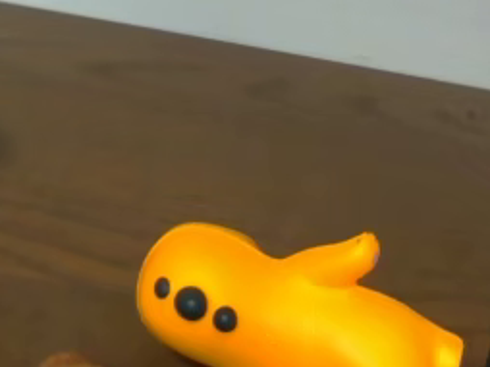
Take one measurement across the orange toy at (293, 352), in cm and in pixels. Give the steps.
Actual span ≈ 11.5 cm
Edge pixels: (180, 352), (462, 352)
Span in pixels = 462 - 180 = 282 px
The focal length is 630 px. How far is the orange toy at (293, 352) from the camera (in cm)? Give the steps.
Depth = focal length · actual span / span in pixels = 630 · 11.5 / 282 = 25.7 cm
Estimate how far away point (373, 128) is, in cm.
51.2
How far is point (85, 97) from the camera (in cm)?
49.4
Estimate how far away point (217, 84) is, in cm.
54.3
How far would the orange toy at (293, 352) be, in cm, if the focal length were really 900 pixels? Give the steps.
Depth = focal length · actual span / span in pixels = 900 · 11.5 / 282 = 36.7 cm
